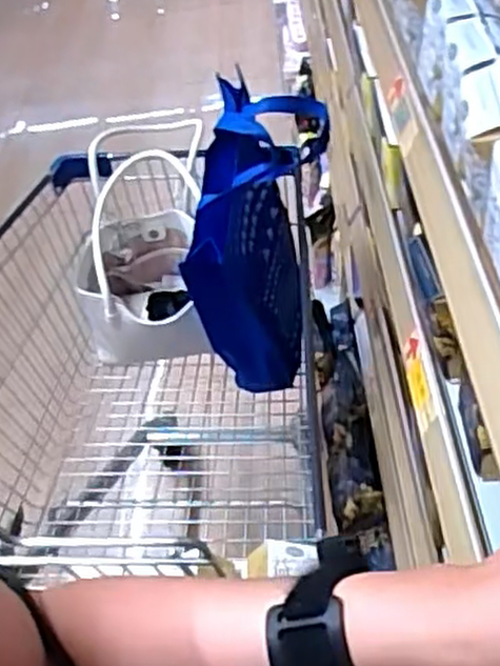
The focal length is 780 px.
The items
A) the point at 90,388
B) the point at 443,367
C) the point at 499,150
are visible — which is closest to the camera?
the point at 499,150

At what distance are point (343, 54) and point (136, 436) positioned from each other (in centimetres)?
88.4

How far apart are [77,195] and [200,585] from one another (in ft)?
3.252

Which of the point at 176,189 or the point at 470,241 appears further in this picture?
the point at 176,189

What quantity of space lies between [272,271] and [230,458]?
30.6cm

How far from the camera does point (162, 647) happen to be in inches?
14.25

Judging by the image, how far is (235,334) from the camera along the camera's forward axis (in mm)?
1120

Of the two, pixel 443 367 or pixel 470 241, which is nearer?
pixel 470 241

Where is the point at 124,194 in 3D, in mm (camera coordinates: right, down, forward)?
(-202, -226, 1257)

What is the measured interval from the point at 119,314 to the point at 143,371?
184 millimetres

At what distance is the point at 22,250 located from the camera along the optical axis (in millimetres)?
1121

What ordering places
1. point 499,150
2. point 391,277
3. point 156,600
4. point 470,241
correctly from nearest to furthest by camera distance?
point 156,600 < point 499,150 < point 470,241 < point 391,277

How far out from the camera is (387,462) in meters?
1.305

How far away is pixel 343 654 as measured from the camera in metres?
0.321

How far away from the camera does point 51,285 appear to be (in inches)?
47.73

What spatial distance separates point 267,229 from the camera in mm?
1092

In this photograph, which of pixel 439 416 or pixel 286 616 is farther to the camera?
pixel 439 416

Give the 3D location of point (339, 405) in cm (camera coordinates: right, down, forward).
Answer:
(17.0, 13.5, 148.9)

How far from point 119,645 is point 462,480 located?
43.5cm

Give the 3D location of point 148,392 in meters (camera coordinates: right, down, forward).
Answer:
(-0.165, 0.095, 1.310)

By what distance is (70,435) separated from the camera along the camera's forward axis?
1.284 meters

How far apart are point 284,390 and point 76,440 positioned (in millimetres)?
339

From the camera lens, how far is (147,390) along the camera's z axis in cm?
131.1
